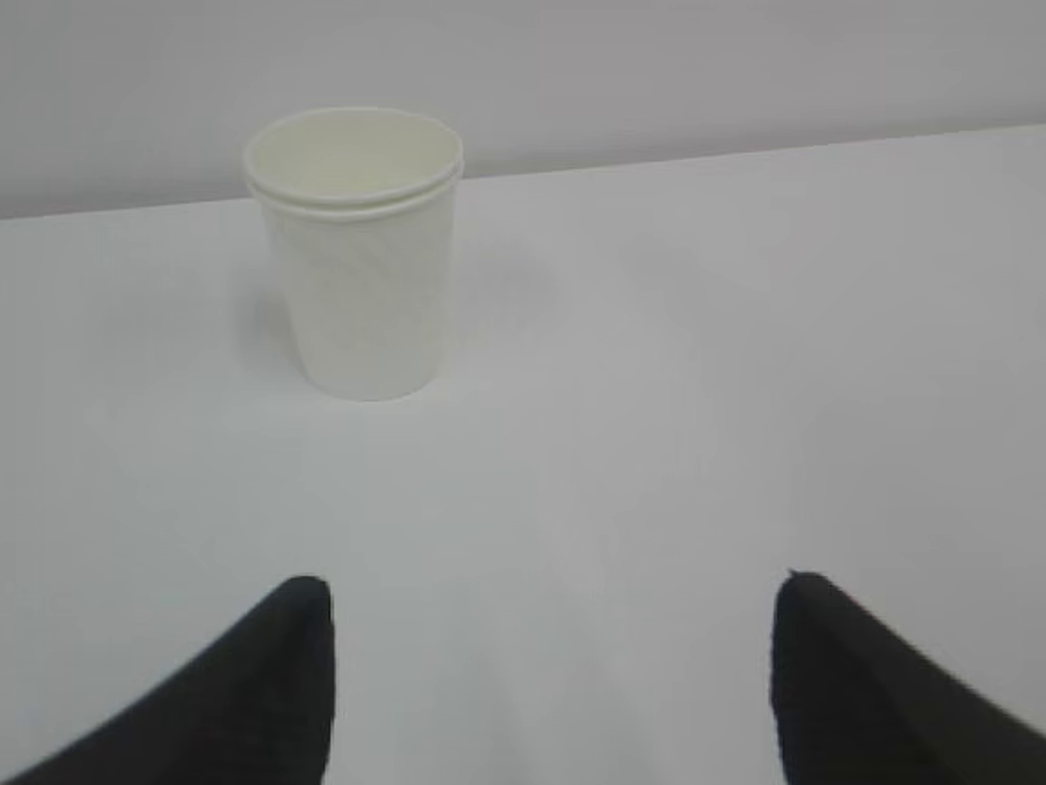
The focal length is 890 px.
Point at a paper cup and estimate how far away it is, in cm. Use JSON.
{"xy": [358, 246], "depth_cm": 28.5}
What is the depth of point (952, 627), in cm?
26.9
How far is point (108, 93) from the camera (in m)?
0.425
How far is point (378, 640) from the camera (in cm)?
25.5
